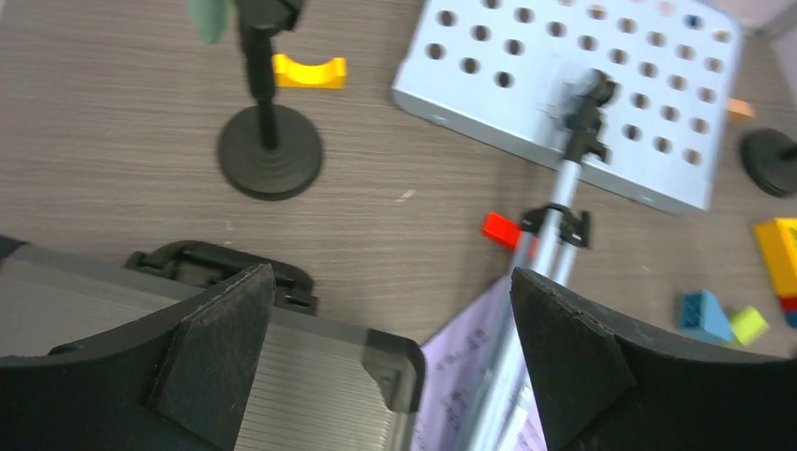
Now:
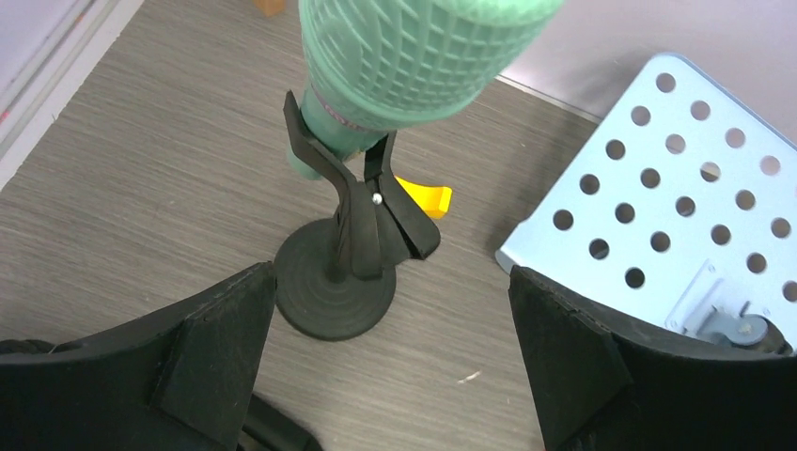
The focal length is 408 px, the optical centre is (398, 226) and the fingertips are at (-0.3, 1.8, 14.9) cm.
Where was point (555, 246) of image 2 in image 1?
[437, 72]
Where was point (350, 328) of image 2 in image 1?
[296, 181]
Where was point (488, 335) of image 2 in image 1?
[410, 162]
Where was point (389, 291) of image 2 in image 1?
[319, 148]
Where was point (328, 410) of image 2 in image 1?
[301, 248]
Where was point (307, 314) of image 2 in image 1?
[257, 178]
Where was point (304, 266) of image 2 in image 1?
[243, 144]
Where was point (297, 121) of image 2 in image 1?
out of view
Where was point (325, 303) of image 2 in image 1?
[269, 166]
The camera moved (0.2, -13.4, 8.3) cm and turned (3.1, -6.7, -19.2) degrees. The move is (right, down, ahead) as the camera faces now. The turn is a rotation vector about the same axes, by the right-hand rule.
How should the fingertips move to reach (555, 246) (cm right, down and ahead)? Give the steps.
In image 1: (437, 72)
Lens distortion: small
Corrected for the turn = (437, 72) rotated by (-3.1, 6.7, 19.2) degrees = (530, 122)
Parallax in y = 122 - 246 = -124 px
Pixels from centre = 122 - 226 = -104 px
Depth = (focal length × move down - pixels from centre × move ahead) / parallax = (408 × (-13.4) - (-104) × 8.3) / (-124) = (-5467.2 - (-863.2)) / (-124) = -4604 / (-124) = 37.1 cm
Right of the camera ≈ 14.5 cm
Down from the camera ≈ 1.9 cm
From the fingertips = (right, down, depth) - fingertips = (14.5, 1.9, 37.1) - (-0.3, 1.8, 14.9) = (14.8, 0.1, 22.2) cm
Between the fingers? no
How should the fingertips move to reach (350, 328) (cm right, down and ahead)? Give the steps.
In image 1: (296, 181)
Lens distortion: small
Corrected for the turn = (296, 181) rotated by (-3.1, 6.7, 19.2) degrees = (361, 181)
Parallax in y = 181 - 328 = -147 px
Pixels from centre = 181 - 226 = -45 px
Depth = (focal length × move down - pixels from centre × move ahead) / parallax = (408 × (-13.4) - (-45) × 8.3) / (-147) = (-5467.2 - (-373.5)) / (-147) = -5093.7 / (-147) = 34.7 cm
Right of the camera = (x - centre x) × depth / focal length = (350 - 398) × 34.7 / 408 = -4.1 cm
Down from the camera = (y - centre y) × depth / focal length = (328 - 226) × 34.7 / 408 = 8.7 cm
From the fingertips = (right, down, depth) - fingertips = (-4.1, 8.7, 34.7) - (-0.3, 1.8, 14.9) = (-3.8, 6.9, 19.8) cm
Between the fingers? no
